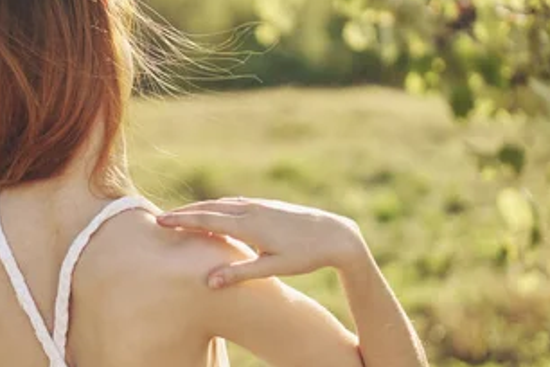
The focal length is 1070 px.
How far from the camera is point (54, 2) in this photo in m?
1.44

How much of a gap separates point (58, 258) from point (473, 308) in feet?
15.9

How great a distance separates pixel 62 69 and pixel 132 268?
0.94 feet

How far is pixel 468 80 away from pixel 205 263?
1.88 meters

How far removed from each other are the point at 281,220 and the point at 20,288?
0.41 meters

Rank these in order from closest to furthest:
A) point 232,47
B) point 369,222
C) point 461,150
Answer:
point 232,47 < point 369,222 < point 461,150

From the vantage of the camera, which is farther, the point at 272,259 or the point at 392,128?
the point at 392,128

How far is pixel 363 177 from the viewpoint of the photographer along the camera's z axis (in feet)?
35.8

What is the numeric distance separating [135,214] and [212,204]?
0.14 m

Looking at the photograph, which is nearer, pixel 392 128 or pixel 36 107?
pixel 36 107

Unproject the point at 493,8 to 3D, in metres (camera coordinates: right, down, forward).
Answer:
(0.58, -0.47, 2.90)

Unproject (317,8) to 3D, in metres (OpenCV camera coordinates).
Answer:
(1.50, -6.27, 38.38)

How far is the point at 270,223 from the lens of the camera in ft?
4.37

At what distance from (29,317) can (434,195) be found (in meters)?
8.62

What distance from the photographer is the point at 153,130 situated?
15502 millimetres

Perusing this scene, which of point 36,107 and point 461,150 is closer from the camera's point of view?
point 36,107

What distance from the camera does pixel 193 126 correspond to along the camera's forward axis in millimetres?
16164

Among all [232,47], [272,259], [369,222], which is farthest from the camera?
[369,222]

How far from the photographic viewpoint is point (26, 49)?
1436mm

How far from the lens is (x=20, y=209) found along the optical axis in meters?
1.53

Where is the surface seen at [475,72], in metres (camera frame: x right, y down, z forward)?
(0.57, -0.32, 3.11)

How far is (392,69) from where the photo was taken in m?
3.21

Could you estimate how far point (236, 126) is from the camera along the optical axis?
1555 cm
